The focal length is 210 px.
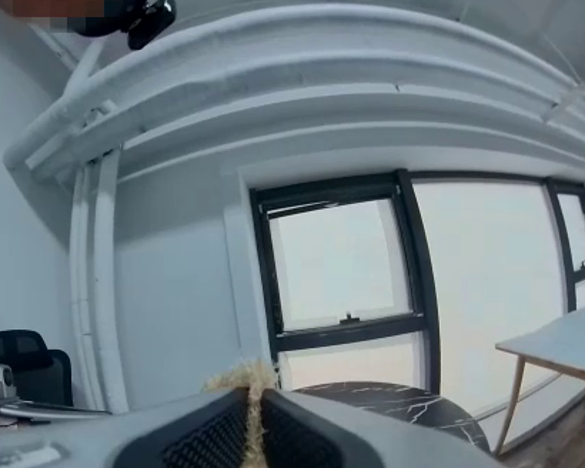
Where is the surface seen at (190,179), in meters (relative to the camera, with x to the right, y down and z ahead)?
(-0.513, -0.300, 1.040)

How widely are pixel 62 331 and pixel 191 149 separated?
125.9 centimetres

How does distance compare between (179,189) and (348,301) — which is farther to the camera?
(348,301)

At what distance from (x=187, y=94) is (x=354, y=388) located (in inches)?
55.60

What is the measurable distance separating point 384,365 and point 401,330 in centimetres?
24.0

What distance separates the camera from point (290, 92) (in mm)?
986

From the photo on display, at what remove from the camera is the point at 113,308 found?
68.8 centimetres

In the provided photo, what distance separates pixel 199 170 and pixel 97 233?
1.903 feet

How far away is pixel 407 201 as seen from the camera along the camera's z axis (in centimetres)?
128.4

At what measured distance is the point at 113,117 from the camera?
0.734 meters

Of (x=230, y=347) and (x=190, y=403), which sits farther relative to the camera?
(x=230, y=347)

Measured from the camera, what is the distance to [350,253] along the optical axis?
129.2cm

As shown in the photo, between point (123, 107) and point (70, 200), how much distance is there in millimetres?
782

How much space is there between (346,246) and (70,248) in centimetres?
148.6

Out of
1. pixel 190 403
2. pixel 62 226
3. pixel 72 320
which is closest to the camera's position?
pixel 190 403

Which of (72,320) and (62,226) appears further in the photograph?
(62,226)

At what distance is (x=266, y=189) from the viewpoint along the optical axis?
52.54 inches

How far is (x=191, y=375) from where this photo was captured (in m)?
0.771

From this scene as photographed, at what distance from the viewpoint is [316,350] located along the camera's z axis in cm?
113.0

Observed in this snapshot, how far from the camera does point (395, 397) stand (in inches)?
25.13

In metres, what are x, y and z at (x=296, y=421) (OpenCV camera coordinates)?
(0.004, 0.071, 0.063)

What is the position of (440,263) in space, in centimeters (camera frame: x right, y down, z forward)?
(92.8, 14.7, 124.2)

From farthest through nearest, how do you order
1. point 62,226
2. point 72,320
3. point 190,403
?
point 62,226
point 72,320
point 190,403
